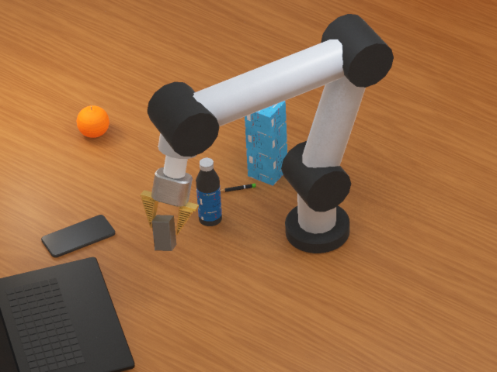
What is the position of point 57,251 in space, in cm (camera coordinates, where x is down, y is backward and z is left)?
(14.2, -467.3, 41.3)

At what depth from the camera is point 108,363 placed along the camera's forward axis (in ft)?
14.469

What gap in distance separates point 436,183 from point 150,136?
2.212 ft

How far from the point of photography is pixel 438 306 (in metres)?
4.510

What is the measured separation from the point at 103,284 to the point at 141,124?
546 millimetres

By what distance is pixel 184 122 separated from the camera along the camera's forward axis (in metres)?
4.287

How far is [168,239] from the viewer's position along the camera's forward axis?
4.454 meters

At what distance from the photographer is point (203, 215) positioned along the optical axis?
4.709m

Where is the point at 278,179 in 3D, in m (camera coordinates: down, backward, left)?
(-0.015, -4.830, -0.067)

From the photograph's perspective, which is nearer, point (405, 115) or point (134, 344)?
point (134, 344)

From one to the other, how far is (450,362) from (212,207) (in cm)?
65.3

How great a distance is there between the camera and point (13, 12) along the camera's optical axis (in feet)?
17.534

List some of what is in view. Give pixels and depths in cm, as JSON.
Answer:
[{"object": "bottle", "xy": [208, 194], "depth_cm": 466.3}, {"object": "phone", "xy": [78, 235], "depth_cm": 470.8}]

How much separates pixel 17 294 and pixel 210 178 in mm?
482

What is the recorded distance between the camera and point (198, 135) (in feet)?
14.191

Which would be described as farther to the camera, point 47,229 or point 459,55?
point 459,55

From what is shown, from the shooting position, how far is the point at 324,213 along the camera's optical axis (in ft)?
15.123

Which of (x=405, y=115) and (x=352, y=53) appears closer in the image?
(x=352, y=53)
